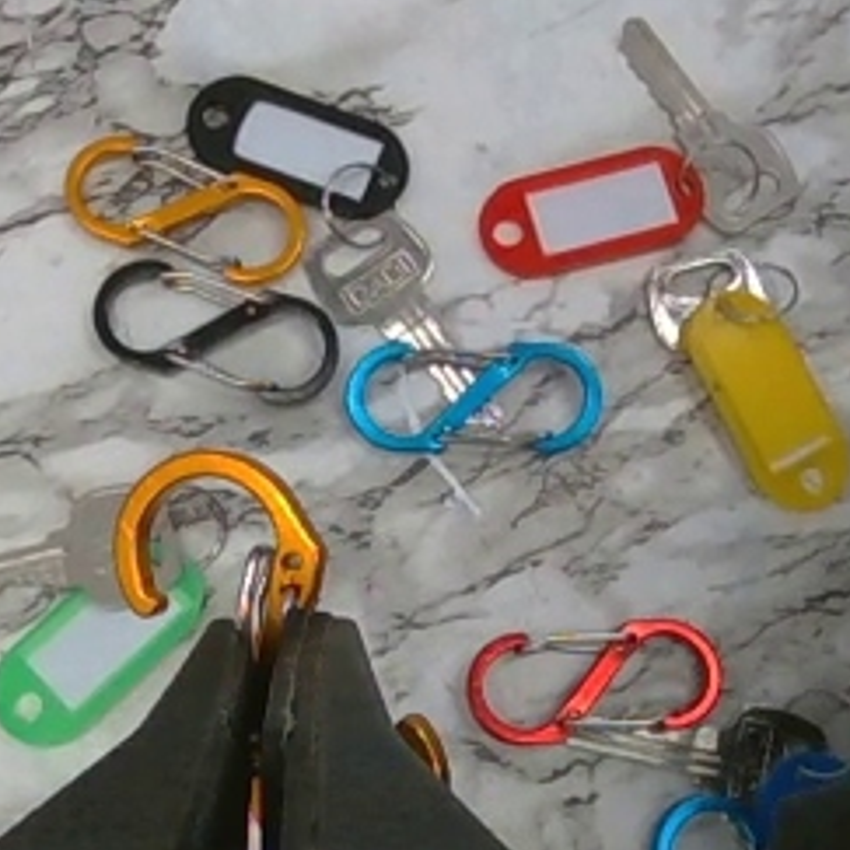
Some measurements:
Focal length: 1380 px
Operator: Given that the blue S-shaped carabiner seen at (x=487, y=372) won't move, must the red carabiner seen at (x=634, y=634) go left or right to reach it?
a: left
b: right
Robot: a
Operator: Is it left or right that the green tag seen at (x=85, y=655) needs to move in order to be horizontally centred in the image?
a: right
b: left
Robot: a
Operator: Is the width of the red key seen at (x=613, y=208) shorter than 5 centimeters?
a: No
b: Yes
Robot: b
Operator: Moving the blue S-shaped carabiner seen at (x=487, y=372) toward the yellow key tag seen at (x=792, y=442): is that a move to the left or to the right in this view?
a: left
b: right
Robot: b
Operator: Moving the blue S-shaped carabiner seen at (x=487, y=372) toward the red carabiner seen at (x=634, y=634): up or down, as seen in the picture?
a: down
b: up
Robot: a
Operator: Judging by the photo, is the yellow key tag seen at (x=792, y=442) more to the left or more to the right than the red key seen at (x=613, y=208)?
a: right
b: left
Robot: a
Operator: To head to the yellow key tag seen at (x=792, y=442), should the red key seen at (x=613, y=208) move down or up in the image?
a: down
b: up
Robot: a
